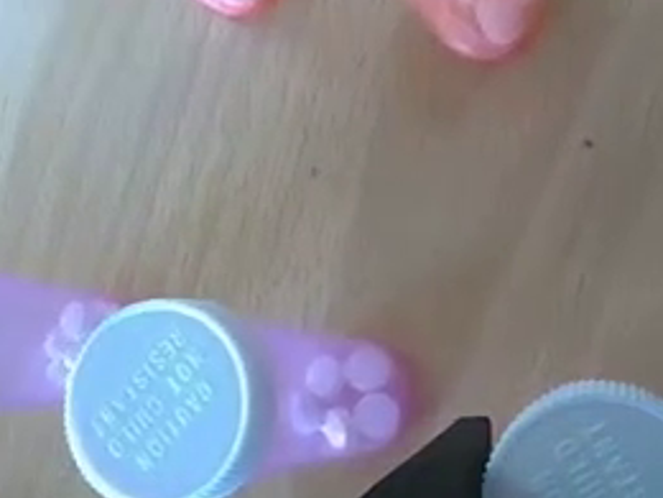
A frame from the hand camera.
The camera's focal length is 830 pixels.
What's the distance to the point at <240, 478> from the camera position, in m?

I'd estimate 0.105 m.

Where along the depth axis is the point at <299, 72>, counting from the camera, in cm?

I'd say 17.9 cm.

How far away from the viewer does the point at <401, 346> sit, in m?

The camera is 0.160 m from the point at <401, 346>.

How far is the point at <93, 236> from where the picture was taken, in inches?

7.7 in or so.

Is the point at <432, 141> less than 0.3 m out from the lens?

Yep

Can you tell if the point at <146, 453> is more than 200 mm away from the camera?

Nope

